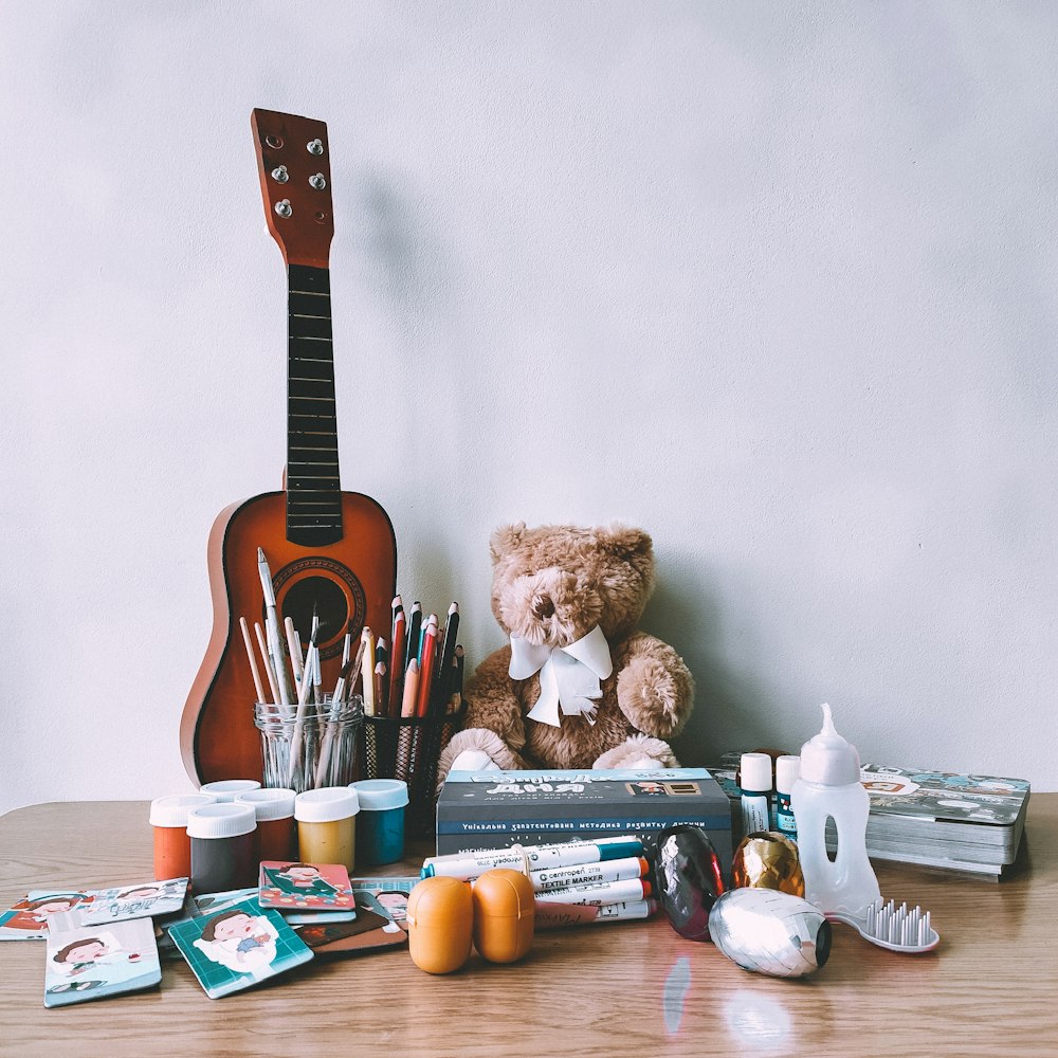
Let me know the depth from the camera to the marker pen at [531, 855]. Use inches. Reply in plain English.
From the lens, the marker pen at [531, 855] is about 34.0 inches away.
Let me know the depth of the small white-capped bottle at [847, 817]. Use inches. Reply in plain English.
From the lens, the small white-capped bottle at [847, 817] is about 34.6 inches away.
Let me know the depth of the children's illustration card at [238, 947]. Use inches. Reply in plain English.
From the lens, the children's illustration card at [238, 947] is about 31.7 inches away.
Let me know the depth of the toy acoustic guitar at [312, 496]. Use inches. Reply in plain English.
From the lens, the toy acoustic guitar at [312, 496] is about 42.9 inches away.
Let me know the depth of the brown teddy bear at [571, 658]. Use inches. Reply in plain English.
From the lens, the brown teddy bear at [571, 658] is about 43.2 inches away.
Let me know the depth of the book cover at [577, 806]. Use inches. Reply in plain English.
From the lens, the book cover at [577, 806] is about 35.9 inches away.
